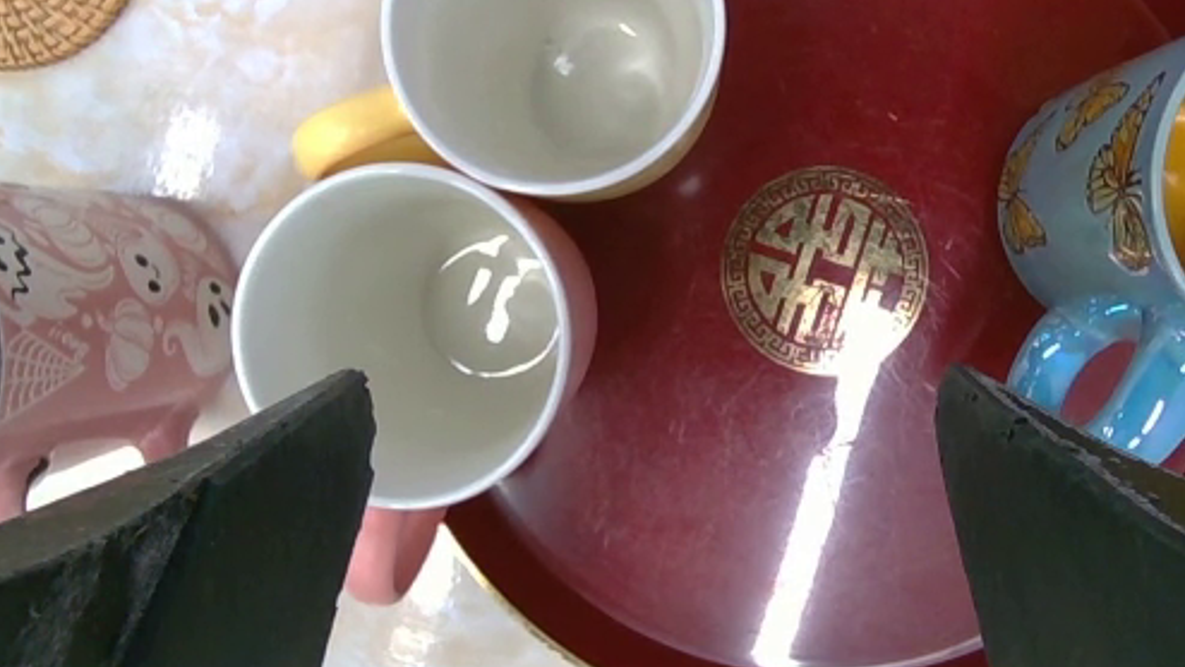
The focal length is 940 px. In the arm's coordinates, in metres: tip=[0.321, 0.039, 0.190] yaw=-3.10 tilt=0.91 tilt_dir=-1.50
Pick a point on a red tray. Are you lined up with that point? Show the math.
Red tray: at (725, 531)
Spot straight below the gripper: (680, 340)
Error right in the picture ≈ 0.016 m
Error up in the picture ≈ -0.065 m
Picture right, in the arm's axes = (cos(yaw), sin(yaw)) = (cos(-3.10), sin(-3.10)) = (-0.999, -0.042)
Picture up, in the arm's axes = (-sin(yaw), cos(yaw)) = (0.042, -0.999)
Move = error right × picture right + error up × picture up = 0.016 × (-0.999, -0.042) + (-0.065) × (0.042, -0.999) = (-0.019, 0.064) m
New position = tip + move = (0.321, 0.039) + (-0.019, 0.064) = (0.302, 0.103) m
Distance to move = √((-0.019)² + 0.064²) = 0.067 m
Lined up (within 0.02 m)? 0.067 ≥ 0.02, so no
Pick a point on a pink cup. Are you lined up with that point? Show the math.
Pink cup: at (428, 281)
Spot straight below the gripper: (680, 340)
Error right in the picture ≈ -0.083 m
Error up in the picture ≈ 0.019 m
Picture right, in the arm's axes = (cos(yaw), sin(yaw)) = (cos(-3.10), sin(-3.10)) = (-0.999, -0.042)
Picture up, in the arm's axes = (-sin(yaw), cos(yaw)) = (0.042, -0.999)
Move = error right × picture right + error up × picture up = -0.083 × (-0.999, -0.042) + 0.019 × (0.042, -0.999) = (0.084, -0.015) m
New position = tip + move = (0.321, 0.039) + (0.084, -0.015) = (0.405, 0.024) m
Distance to move = √(0.084² + (-0.015)²) = 0.085 m
Lined up (within 0.02 m)? 0.085 ≥ 0.02, so no
